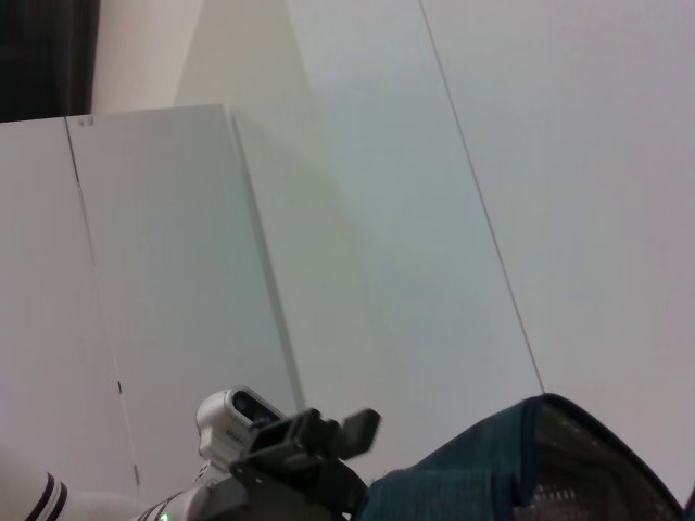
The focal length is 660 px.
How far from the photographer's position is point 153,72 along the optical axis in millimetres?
2315

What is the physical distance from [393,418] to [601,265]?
558 millimetres

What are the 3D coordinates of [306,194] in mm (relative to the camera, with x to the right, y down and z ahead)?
(-98, -138, 1321)

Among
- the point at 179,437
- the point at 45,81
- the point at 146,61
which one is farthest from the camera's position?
the point at 45,81

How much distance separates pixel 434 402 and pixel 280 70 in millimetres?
741

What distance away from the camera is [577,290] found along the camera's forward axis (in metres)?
0.718

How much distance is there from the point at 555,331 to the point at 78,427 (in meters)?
1.075

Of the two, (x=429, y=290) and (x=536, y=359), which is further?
(x=429, y=290)

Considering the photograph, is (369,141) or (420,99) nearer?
(420,99)

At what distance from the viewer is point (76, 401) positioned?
1.416 metres

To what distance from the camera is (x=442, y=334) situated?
0.963m

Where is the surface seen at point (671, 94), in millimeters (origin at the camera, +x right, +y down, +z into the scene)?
(278, -148, 584)

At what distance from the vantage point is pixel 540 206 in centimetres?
74.7

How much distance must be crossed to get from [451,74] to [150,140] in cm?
98.5

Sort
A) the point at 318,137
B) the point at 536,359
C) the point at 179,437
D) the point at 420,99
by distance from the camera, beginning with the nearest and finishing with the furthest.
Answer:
the point at 536,359
the point at 420,99
the point at 318,137
the point at 179,437

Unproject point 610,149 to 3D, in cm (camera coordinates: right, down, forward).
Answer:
(25.1, -11.2, 65.1)

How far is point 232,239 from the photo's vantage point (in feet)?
5.237

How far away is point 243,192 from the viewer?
163.3cm

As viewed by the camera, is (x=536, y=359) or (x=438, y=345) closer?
(x=536, y=359)

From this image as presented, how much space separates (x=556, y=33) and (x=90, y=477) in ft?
4.062

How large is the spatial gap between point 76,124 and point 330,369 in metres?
0.851

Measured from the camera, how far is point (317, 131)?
1.233m

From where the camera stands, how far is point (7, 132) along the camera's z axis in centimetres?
152.5
